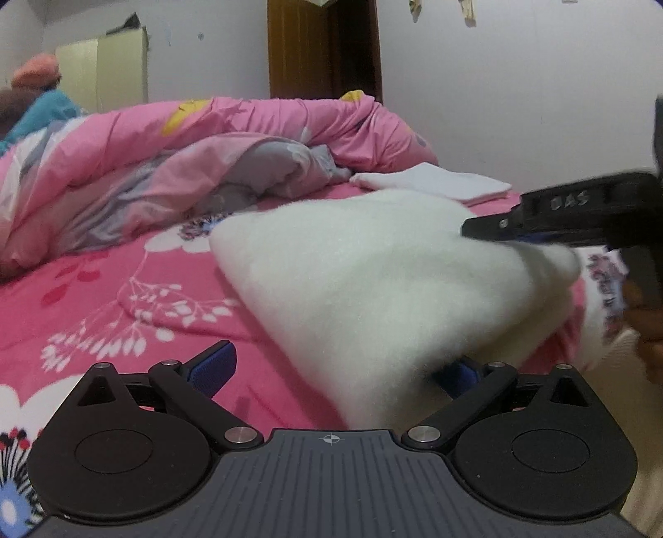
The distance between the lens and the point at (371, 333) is 13 cm.
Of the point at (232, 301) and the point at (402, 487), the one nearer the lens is the point at (402, 487).
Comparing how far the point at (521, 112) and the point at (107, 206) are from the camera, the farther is the point at (521, 112).
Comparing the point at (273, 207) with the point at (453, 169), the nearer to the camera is the point at (273, 207).
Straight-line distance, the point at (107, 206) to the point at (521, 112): 161 cm.
